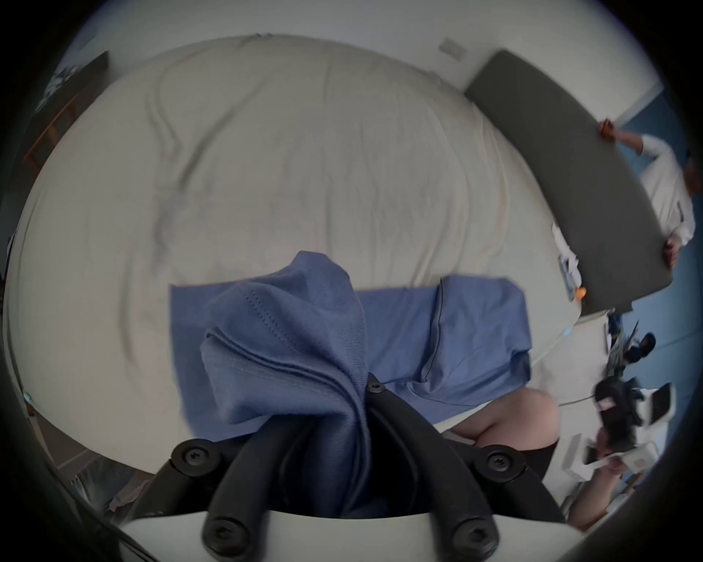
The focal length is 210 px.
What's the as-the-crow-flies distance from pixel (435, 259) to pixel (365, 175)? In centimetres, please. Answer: 16
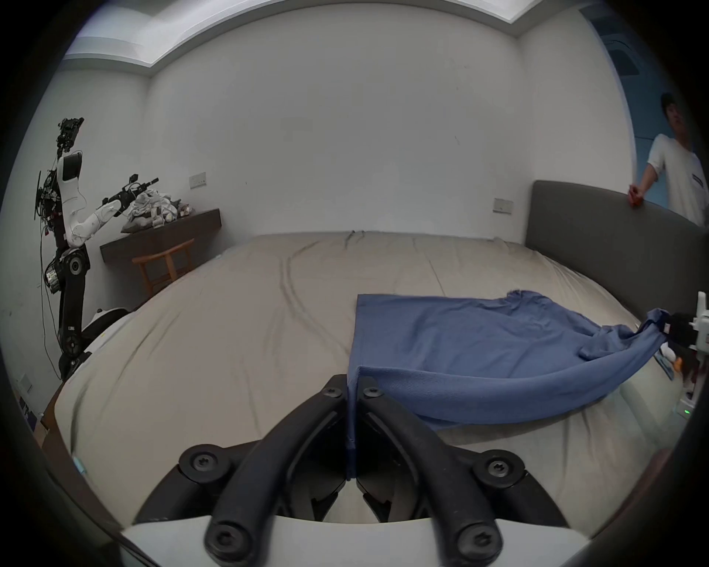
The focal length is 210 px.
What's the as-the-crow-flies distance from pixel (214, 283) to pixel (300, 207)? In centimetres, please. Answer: 78
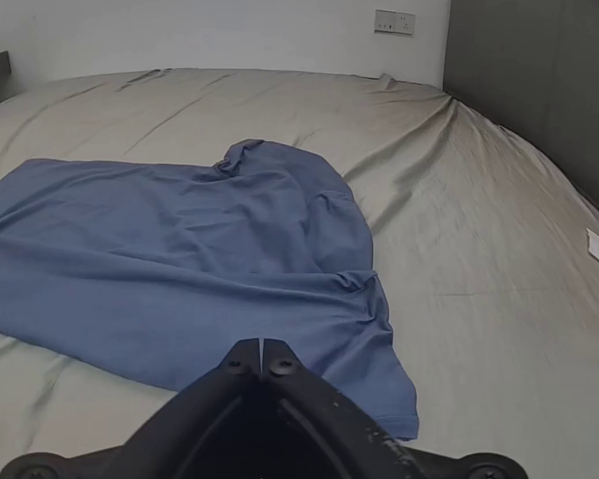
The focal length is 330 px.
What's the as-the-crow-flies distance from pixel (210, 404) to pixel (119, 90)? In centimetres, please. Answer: 123
